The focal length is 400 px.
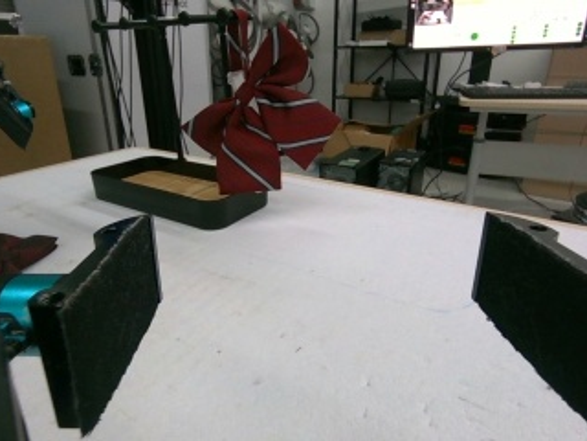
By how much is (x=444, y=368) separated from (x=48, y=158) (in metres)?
2.079

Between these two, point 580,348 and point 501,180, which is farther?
point 501,180

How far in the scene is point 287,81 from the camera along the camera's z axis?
361mm

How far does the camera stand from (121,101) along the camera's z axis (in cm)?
139.4

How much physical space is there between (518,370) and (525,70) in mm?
2971

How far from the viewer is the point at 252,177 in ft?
1.229

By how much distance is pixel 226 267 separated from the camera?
0.309m

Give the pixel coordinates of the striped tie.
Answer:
[263, 120]

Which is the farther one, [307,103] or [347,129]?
[347,129]

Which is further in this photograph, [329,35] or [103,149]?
[329,35]

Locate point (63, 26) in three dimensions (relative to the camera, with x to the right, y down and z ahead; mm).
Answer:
(-1173, -987, 1962)

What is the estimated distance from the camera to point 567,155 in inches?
65.04

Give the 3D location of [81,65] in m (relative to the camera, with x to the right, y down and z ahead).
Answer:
(-1.098, -0.804, 2.003)

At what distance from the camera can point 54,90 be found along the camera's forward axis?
179.2 cm

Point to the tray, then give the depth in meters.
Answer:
(116, 190), 0.427 meters

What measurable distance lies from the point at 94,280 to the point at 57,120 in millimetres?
2128

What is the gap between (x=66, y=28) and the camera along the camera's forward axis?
1957 millimetres

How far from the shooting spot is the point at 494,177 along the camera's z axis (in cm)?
271.7

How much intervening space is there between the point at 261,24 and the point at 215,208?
115.82 inches
